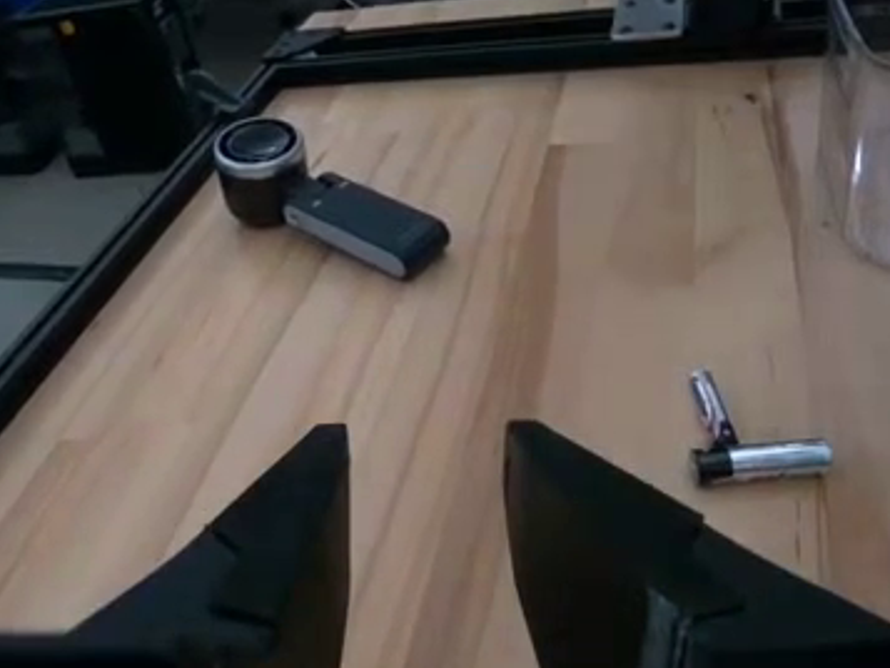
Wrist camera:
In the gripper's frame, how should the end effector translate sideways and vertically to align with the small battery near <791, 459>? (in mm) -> It's 162 mm right and 99 mm down in the gripper's frame.
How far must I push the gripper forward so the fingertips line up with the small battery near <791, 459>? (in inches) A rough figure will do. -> 7 in forward.
